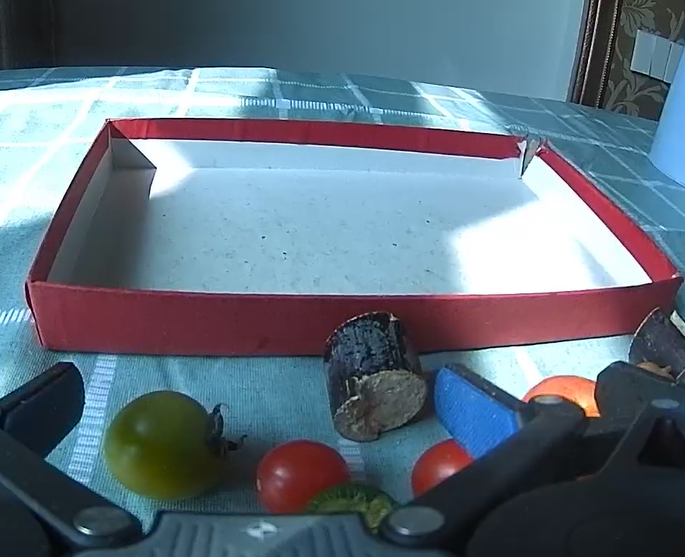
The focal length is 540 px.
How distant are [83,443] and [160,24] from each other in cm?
117.2

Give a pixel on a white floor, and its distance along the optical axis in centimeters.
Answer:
(228, 243), 27.6 centimeters

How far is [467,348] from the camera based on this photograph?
23.4 cm

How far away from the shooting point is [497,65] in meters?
1.094

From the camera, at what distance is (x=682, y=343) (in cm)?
21.3

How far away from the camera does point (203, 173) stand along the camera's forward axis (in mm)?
342

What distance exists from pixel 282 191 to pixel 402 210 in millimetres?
77

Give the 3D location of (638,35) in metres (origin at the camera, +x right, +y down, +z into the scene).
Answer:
(0.642, -0.482, 0.917)

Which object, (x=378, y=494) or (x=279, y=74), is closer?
(x=378, y=494)

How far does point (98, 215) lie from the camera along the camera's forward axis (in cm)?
27.9

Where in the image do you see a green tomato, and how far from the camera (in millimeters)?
(159,445), 139 millimeters

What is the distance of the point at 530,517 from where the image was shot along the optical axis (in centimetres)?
6.4

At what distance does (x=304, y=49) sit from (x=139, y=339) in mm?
1061

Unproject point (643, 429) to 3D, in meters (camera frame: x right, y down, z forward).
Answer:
(0.054, 0.027, 0.082)

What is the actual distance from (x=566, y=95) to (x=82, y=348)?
42.72 inches

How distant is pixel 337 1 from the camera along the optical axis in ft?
3.444

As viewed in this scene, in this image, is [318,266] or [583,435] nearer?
[583,435]

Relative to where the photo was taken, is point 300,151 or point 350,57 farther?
point 350,57

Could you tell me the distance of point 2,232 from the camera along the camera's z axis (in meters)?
0.253
